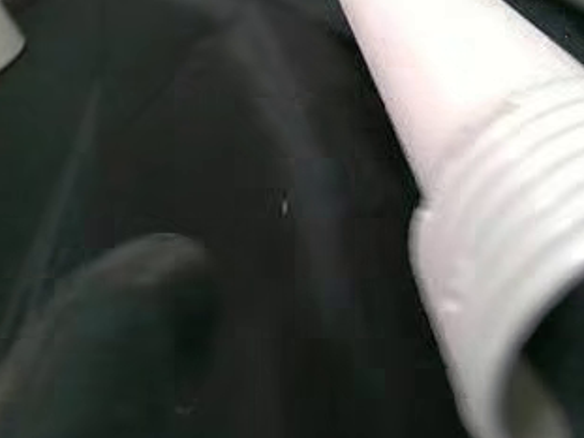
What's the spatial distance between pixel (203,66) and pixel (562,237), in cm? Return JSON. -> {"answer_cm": 22.2}
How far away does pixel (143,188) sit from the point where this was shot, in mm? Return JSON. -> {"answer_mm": 242}
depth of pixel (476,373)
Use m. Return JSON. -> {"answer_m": 0.084}
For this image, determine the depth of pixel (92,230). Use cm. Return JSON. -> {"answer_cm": 23.9}
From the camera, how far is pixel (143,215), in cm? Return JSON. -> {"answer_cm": 23.1}
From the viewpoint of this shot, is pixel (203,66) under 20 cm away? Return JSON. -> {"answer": false}
